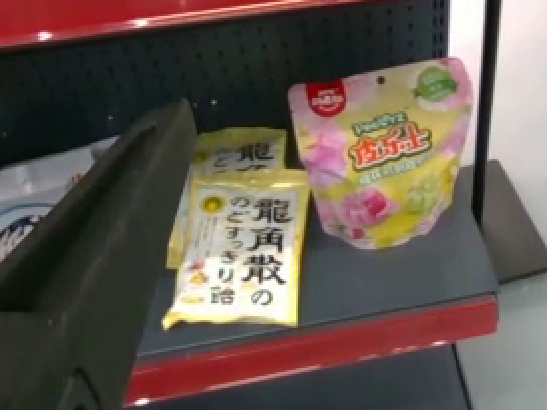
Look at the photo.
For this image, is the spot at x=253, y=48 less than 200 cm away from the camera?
yes

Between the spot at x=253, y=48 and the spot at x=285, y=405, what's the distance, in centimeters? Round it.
roughly 57 cm

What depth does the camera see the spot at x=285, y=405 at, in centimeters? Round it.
roughly 106 cm

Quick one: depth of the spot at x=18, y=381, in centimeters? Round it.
roughly 8 cm

